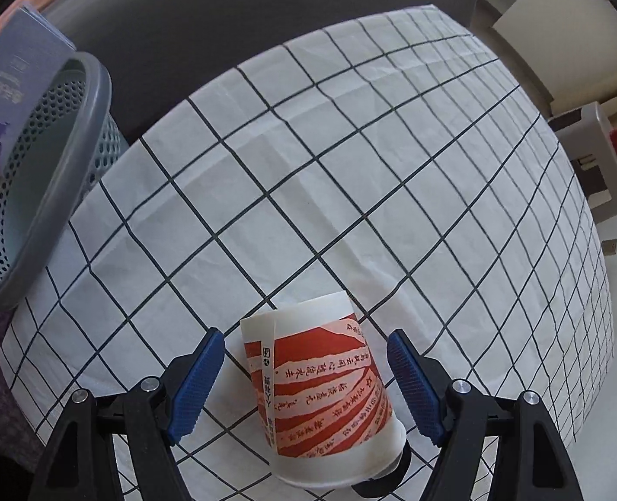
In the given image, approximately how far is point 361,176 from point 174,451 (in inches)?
8.81

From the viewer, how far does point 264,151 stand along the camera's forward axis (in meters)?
0.151

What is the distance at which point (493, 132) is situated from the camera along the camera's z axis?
7.53 inches

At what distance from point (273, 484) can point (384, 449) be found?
0.109 m

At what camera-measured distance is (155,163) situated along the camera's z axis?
0.136m

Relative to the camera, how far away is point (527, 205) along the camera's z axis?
0.611ft

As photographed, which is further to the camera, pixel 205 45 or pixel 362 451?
pixel 205 45

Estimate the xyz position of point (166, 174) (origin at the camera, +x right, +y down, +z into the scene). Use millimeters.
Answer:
(-85, -47, 139)

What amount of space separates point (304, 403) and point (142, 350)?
11.0cm

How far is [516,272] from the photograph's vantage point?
175 millimetres

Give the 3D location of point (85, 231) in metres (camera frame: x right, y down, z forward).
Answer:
(-0.144, -0.014, 0.127)

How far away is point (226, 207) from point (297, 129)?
2.58 inches

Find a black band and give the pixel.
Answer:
(382, 480)

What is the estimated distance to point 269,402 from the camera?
0.306 feet

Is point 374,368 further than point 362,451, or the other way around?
point 374,368

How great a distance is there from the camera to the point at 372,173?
0.163m

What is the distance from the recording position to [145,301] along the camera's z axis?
13.5 centimetres

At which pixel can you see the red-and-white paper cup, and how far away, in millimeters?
(323, 388), 88 millimeters

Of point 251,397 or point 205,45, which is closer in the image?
point 251,397
